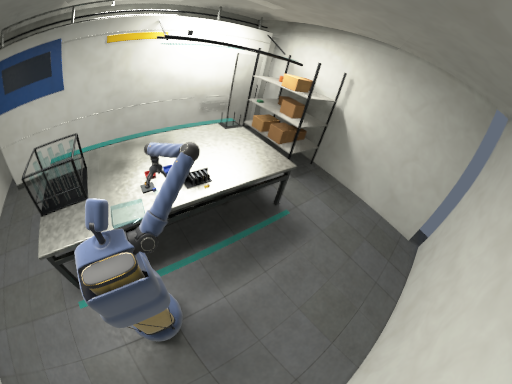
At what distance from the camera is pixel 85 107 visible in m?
2.36

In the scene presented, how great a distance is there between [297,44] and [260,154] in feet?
10.66

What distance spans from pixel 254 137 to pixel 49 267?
3613 millimetres

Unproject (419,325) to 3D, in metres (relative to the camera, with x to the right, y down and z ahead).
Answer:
(1.623, 1.325, 1.197)

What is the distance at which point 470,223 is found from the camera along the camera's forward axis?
1.50 meters

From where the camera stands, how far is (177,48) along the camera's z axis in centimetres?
281.4

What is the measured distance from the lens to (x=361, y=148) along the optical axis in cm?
358.1

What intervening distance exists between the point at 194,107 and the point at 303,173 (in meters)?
2.73

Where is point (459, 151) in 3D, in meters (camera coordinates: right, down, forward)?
(3.357, -0.668, 2.038)

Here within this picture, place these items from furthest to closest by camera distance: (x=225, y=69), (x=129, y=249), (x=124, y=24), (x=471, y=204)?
(x=225, y=69)
(x=124, y=24)
(x=471, y=204)
(x=129, y=249)

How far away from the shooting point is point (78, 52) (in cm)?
169.4

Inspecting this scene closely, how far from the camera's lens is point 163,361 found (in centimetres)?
125.8

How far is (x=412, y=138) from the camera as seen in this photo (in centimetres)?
269.6

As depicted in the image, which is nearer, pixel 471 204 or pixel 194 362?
pixel 194 362

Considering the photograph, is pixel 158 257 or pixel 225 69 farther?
pixel 225 69

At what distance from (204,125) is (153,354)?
10.685ft

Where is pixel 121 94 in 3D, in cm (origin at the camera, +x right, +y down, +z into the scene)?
(-239.0, -173.2, 271.3)

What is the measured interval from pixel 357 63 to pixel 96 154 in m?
4.64

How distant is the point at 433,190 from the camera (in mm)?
2602

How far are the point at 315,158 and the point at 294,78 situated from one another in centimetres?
205.1

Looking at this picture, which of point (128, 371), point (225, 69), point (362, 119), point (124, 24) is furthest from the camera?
point (225, 69)

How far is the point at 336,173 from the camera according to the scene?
166.52 inches

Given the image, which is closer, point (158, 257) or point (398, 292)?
point (158, 257)
